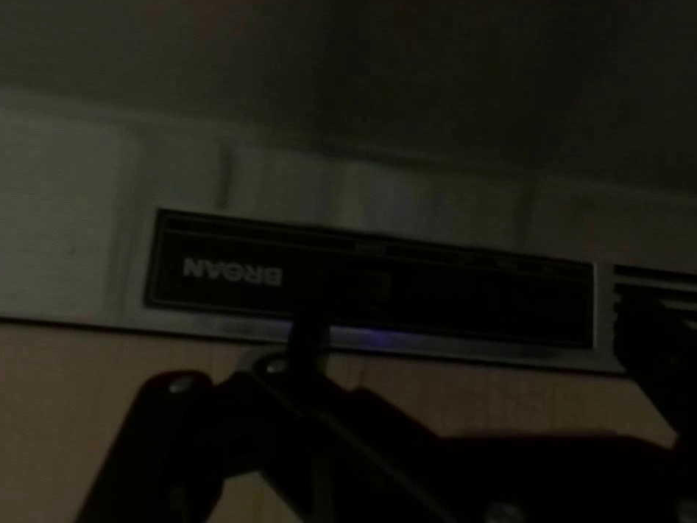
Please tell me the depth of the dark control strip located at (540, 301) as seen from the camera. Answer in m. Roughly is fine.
Roughly 0.18 m.

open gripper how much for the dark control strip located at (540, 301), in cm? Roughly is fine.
Roughly 3 cm.

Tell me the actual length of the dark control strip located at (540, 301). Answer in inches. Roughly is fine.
Roughly 6 in.

